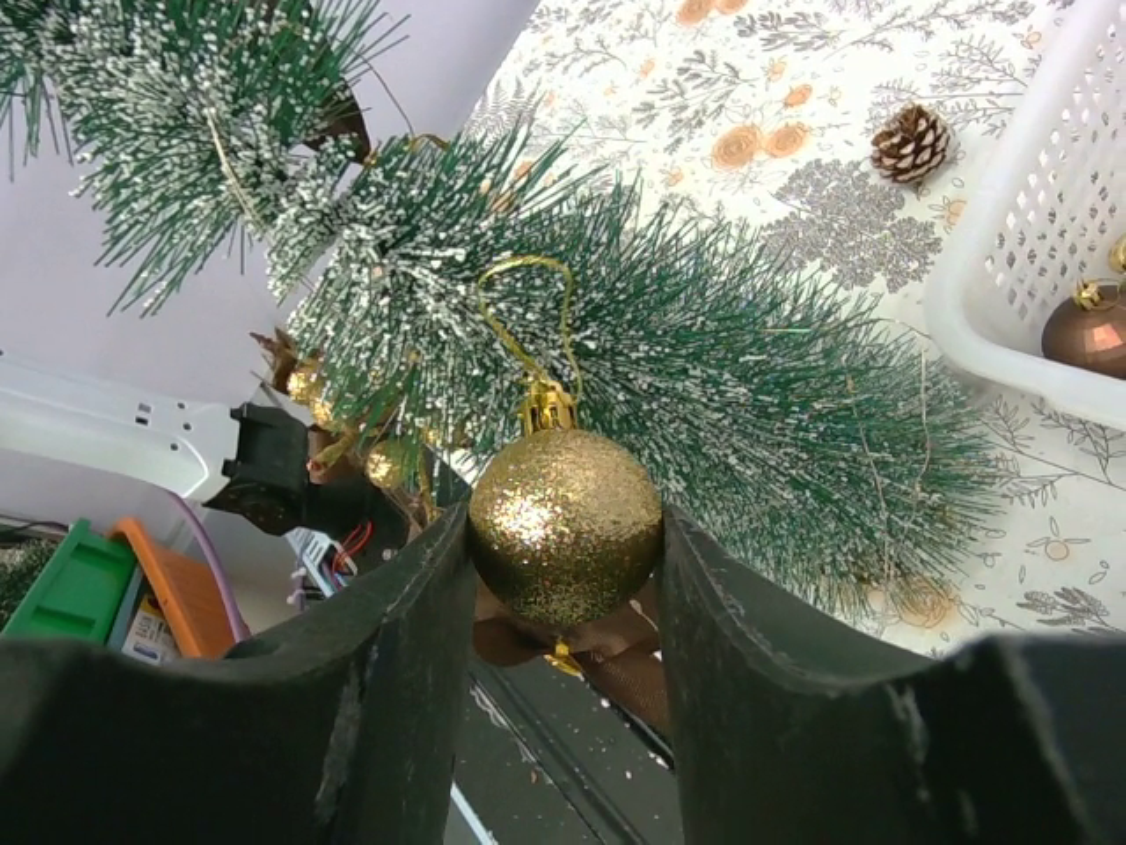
To list the gold ball at 565,509 after the small pine cone at 912,141 when naming things across the image from one edge to the other, which edge, right or left, do you begin at? Answer in JSON.
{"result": "right"}
I want a half-size crop that includes the small pine cone at 912,141. Which half do I discard, right or left? Answer in JSON.
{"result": "left"}
